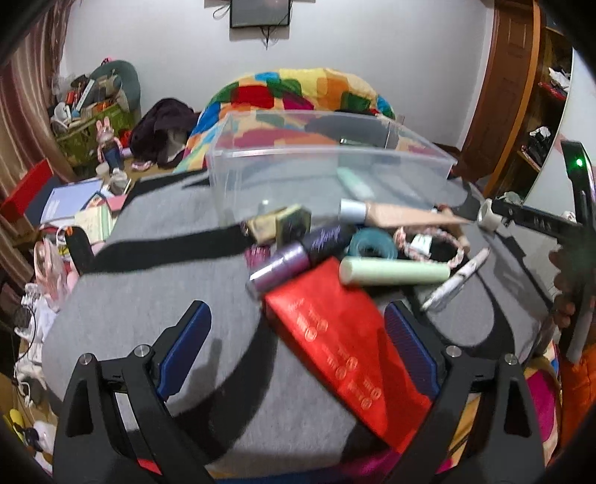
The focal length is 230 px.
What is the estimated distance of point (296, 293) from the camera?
0.130 meters

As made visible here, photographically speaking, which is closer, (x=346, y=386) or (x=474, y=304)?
(x=346, y=386)

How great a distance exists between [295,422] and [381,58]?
6.781 ft

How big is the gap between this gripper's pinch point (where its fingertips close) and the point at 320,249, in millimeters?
48

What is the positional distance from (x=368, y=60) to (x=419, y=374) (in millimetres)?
1987

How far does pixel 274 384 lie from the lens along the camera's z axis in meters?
0.112

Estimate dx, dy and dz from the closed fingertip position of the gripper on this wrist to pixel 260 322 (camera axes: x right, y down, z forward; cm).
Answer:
(-2.5, 1.9, 1.1)

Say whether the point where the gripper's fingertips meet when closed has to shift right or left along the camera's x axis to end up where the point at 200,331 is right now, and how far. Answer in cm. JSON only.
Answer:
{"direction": "left", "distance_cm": 4.4}

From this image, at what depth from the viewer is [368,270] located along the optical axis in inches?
5.34

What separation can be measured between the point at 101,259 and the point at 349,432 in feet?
0.800

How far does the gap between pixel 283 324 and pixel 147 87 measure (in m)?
1.935

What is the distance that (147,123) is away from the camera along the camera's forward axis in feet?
2.274

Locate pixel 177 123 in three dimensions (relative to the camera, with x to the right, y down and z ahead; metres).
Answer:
(-0.471, -0.456, 0.722)

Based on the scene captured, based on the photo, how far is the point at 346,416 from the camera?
0.099 meters

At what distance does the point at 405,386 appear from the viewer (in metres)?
0.101

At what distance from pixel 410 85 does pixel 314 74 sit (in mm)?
1355

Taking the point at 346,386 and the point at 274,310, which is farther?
the point at 274,310

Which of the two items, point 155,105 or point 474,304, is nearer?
point 474,304

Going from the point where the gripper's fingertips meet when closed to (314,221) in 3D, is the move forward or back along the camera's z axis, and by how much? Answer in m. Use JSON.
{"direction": "forward", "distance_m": 0.090}

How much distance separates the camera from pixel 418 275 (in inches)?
6.06

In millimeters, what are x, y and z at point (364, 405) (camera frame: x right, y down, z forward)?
(35, 89, 97)

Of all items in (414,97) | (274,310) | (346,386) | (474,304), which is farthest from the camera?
(414,97)

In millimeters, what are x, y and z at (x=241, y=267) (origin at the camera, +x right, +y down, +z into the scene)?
(-44, 21, 174)

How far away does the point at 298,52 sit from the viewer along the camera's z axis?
1244 mm

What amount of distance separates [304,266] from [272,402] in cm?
9.3

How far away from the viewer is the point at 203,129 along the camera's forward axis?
2.206 feet

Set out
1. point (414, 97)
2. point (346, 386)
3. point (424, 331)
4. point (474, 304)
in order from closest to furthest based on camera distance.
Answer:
point (424, 331) < point (346, 386) < point (474, 304) < point (414, 97)
